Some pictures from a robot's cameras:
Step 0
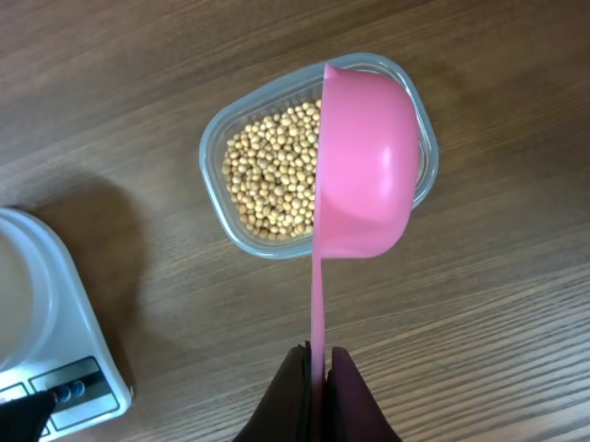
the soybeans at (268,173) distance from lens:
29.1cm
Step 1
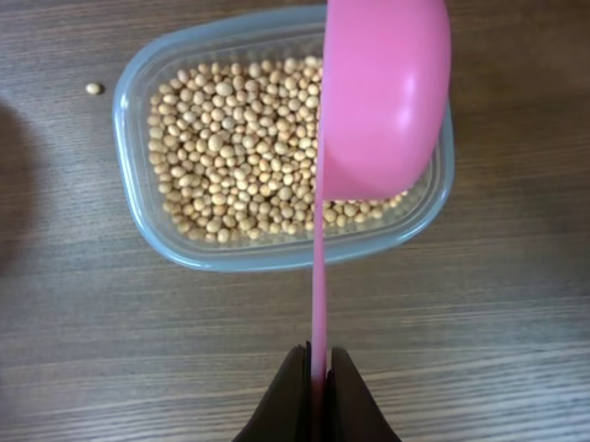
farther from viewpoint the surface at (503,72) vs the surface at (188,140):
the surface at (503,72)
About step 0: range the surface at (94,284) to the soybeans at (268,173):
21.0cm
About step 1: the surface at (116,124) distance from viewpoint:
19.2cm
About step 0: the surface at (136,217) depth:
37.2cm
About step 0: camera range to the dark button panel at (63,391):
36.6cm
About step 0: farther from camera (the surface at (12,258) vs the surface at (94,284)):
the surface at (94,284)
